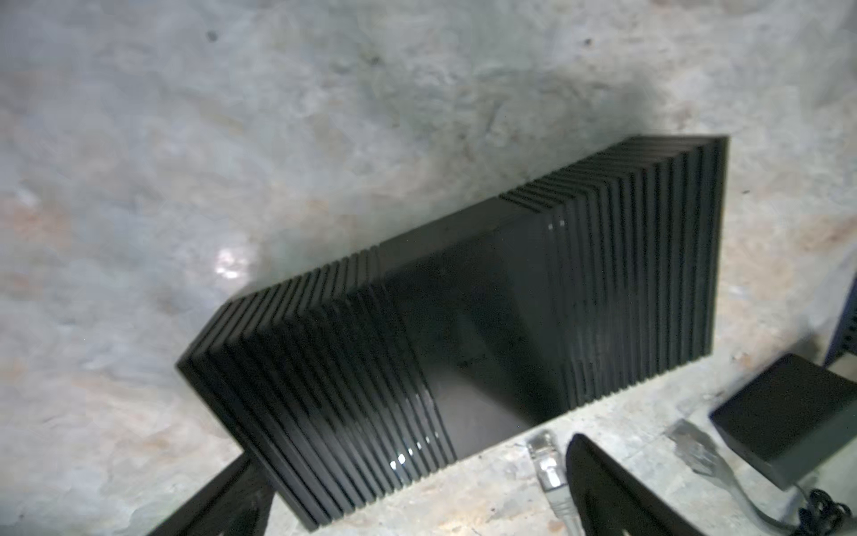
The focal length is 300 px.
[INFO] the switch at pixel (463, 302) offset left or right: Right 11mm.
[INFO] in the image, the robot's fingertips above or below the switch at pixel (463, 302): Below.
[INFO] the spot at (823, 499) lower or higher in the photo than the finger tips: Lower.
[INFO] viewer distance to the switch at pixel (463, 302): 77mm.
